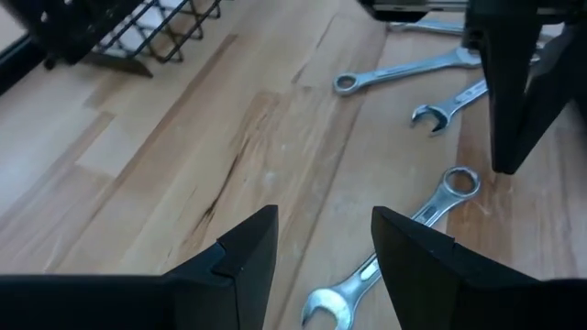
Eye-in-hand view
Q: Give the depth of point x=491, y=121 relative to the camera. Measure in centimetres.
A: 15.7 centimetres
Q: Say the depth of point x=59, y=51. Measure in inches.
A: 9.9 inches
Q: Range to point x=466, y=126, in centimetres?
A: 20.0 centimetres
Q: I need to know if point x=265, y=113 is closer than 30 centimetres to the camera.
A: yes
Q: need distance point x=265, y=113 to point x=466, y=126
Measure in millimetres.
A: 142 millimetres
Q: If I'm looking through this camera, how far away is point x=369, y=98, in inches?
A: 8.8 inches
